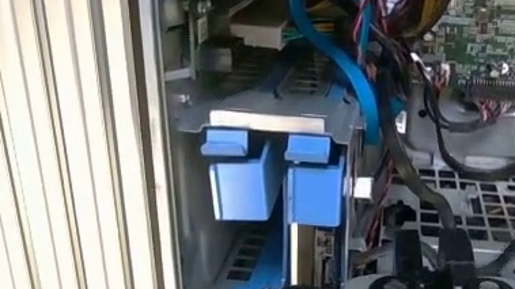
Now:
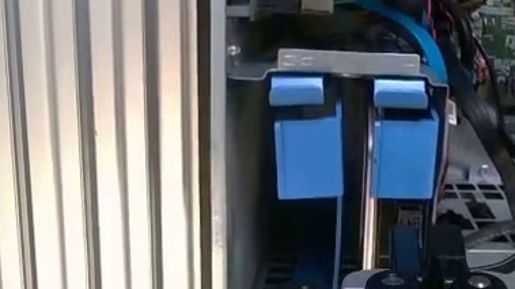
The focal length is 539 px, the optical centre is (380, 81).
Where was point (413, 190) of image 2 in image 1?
[323, 220]
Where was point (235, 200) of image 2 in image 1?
[192, 209]
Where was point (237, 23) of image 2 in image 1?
[181, 81]
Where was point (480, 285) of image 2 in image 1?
on the gripper
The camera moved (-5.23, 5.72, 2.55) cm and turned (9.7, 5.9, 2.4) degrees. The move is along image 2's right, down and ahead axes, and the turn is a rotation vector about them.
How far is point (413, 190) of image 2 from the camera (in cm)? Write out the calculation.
Match in image 1: (323, 220)
Lens distortion: small
With the camera's turn undone = (323, 220) rotated by (-9.7, -5.9, -2.4) degrees = (269, 330)
Disparity in x = 269 − 413 = -144 px
Pixels from centre = 269 − 380 = -111 px
Depth = (focal length × move right − pixels from centre × move ahead) ÷ disparity = (539 × (-5.23) − (-111) × 2.55) ÷ (-144) = (-2818.97 − (-283.05)) ÷ (-144) = -2535.92 ÷ (-144) = 17.6 cm
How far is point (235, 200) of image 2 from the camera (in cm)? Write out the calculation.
Match in image 1: (192, 209)
Lens distortion: small
With the camera's turn undone = (192, 209) rotated by (-9.7, -5.9, -2.4) degrees = (122, 329)
Disparity in y = 329 − 200 = 129 px
Pixels from centre = 329 − 81 = 248 px
Depth = (focal length × move down − pixels from centre × move ahead) ÷ disparity = (539 × 5.72 − 248 × 2.55) ÷ 129 = (3083.08 − 632.4) ÷ 129 = 2450.68 ÷ 129 = 19.0 cm
